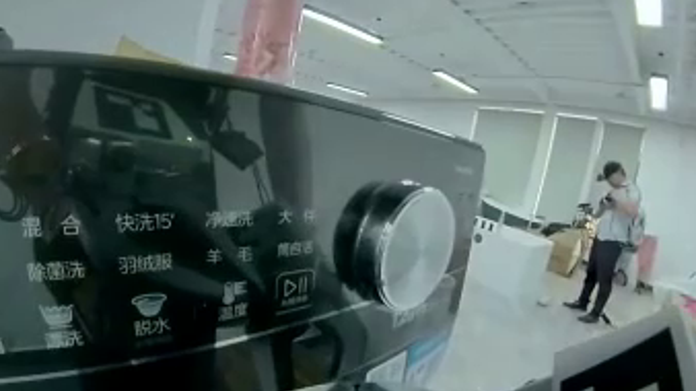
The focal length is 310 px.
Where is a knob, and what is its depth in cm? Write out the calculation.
Location: (398, 229)
Endpoints: (370, 297), (418, 185)
Apparent size = sqrt((418 - 370)^2 + (297 - 185)^2) = 122 px
True size ≈ 5.5 cm
Distance from the camera = focal length * true size / apparent size = 310 * 5.5 / 122 = 14.0 cm
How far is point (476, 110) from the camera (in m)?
5.43
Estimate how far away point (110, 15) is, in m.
0.92
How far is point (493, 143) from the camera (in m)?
5.34
